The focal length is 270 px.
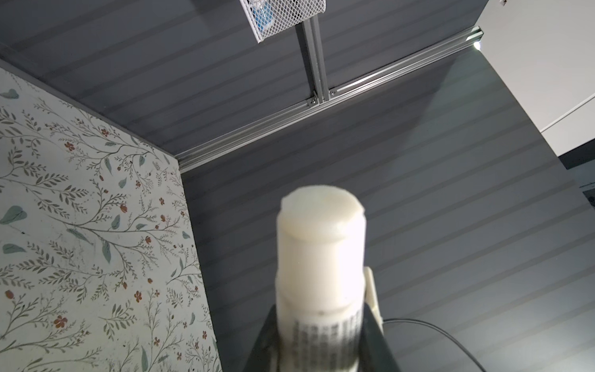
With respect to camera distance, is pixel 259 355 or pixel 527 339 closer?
pixel 259 355

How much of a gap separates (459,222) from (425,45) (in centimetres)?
46.6

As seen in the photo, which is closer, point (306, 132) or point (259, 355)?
point (259, 355)

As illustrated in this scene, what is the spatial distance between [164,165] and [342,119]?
1.594ft

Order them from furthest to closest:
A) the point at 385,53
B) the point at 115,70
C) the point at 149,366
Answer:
the point at 385,53 > the point at 115,70 > the point at 149,366

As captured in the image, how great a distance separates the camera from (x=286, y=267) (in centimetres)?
7.2

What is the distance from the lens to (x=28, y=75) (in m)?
0.44

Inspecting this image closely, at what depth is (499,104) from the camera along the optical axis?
0.67 meters

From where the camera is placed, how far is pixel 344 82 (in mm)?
744

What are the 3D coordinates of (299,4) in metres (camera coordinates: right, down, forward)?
(0.004, -0.226, 0.342)

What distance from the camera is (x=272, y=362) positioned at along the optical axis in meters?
0.07

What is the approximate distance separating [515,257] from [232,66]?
75.2 cm

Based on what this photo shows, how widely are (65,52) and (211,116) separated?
29.9 centimetres

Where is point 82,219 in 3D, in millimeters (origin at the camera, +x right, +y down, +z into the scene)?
(-327, 45, 440)

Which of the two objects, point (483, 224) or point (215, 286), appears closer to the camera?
point (483, 224)

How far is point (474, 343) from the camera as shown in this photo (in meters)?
0.57

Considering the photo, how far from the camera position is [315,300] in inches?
2.74

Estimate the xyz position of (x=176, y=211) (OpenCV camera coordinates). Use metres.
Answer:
(-0.291, 0.056, 0.685)

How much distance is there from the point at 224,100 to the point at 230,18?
0.704 feet

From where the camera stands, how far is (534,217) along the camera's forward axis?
1.953 ft

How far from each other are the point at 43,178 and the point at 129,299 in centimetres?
21.2

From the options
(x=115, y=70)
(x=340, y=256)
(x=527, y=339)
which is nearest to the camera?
(x=340, y=256)

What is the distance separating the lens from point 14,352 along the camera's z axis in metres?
0.32
